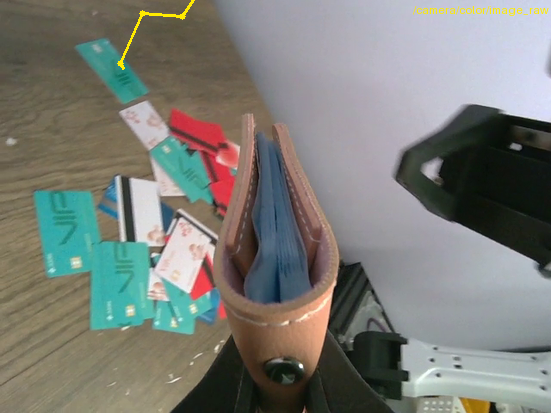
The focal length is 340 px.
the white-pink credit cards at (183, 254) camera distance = 42.5 cm
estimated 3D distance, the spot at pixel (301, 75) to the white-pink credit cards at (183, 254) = 47.9 cm
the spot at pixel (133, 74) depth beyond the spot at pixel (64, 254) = 14.3 cm
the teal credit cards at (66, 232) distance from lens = 33.3 cm
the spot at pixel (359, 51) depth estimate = 65.0 cm
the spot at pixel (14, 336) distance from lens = 27.5 cm
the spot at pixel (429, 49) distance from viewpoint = 59.7 cm
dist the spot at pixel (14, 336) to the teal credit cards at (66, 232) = 10.0 cm
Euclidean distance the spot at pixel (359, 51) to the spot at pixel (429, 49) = 12.6 cm
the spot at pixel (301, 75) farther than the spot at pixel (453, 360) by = 29.2 cm
